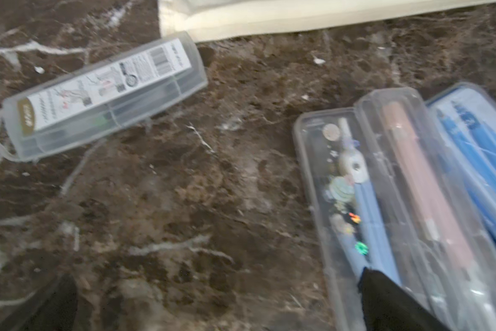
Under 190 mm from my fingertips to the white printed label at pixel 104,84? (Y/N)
Y.

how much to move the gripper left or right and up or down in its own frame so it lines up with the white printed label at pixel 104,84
Left by 73 mm, up by 29 mm.

